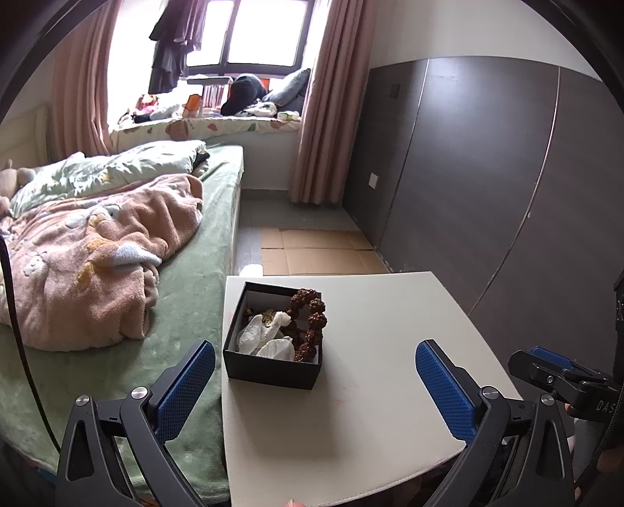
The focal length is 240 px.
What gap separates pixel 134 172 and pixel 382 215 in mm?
1255

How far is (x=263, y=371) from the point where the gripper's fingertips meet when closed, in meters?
0.140

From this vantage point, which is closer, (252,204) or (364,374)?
(364,374)

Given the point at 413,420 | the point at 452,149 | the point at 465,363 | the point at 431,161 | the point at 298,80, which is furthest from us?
the point at 298,80

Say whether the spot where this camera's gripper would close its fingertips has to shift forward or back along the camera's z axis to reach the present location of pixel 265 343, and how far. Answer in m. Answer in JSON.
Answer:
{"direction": "forward", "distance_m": 0.137}

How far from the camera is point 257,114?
4.856ft

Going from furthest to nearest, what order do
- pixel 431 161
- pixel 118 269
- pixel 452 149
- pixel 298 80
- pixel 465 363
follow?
1. pixel 298 80
2. pixel 431 161
3. pixel 452 149
4. pixel 465 363
5. pixel 118 269

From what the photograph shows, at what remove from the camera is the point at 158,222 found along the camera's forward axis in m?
0.410

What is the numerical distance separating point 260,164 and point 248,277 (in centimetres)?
147.3

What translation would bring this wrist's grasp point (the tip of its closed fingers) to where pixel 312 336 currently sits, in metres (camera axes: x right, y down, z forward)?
(-0.002, 0.032, 0.112)

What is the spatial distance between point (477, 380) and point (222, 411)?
36.4cm

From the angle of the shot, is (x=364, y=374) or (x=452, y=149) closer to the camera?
(x=364, y=374)

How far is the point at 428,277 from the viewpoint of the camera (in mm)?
490

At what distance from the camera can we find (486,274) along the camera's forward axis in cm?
67.2

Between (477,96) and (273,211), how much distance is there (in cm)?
144.3

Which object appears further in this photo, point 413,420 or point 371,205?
point 371,205

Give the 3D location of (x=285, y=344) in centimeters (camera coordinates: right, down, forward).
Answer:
(-3.1, 8.1, 25.5)

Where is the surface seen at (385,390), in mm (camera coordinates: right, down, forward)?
(92, 153, 272)

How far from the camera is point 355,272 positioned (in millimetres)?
1222

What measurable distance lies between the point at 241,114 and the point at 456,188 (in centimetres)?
156.4

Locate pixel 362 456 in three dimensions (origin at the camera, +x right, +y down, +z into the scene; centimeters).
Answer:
(5.3, 19.9, 19.8)

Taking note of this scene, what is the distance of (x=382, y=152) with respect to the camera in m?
1.287

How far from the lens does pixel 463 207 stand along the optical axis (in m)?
0.757

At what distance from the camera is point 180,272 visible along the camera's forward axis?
0.382 m

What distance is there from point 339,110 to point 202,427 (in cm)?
172.6

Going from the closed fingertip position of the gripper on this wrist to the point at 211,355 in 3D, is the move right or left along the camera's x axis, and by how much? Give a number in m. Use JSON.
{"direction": "left", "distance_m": 0.048}

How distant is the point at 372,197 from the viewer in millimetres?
1442
